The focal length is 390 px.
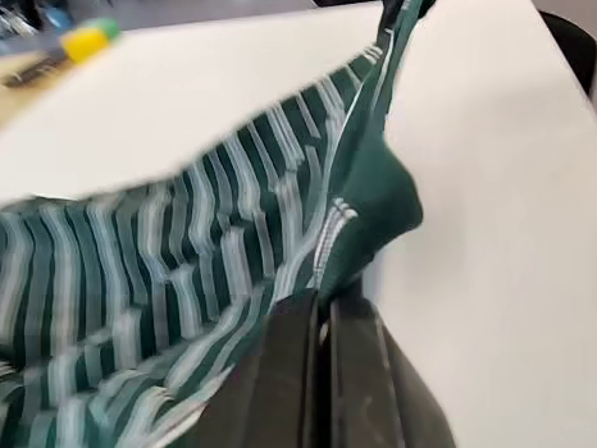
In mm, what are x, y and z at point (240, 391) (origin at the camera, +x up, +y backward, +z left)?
(-27, -60, 9)

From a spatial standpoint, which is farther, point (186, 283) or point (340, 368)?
point (186, 283)

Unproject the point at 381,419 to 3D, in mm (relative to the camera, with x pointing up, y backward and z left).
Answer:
(-29, -55, -12)

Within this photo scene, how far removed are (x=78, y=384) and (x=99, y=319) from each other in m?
0.045

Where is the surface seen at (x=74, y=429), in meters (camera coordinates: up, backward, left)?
(-0.102, -0.187, 0.111)

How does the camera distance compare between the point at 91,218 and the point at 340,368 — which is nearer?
the point at 340,368

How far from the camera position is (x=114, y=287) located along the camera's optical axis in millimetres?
274

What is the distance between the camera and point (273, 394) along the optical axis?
59 millimetres

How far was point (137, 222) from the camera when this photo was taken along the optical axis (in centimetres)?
29.4

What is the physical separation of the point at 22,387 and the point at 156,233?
0.125 meters

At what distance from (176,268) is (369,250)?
0.218 metres

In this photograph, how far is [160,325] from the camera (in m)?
0.254

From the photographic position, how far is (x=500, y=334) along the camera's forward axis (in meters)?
0.221

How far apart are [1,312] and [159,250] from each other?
0.358 feet

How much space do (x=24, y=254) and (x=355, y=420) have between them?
311mm

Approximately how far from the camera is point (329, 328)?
0.240ft

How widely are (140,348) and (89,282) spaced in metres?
0.068

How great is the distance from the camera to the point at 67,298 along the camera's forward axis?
0.271 m

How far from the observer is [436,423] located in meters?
0.056

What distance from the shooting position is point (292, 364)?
0.210 feet
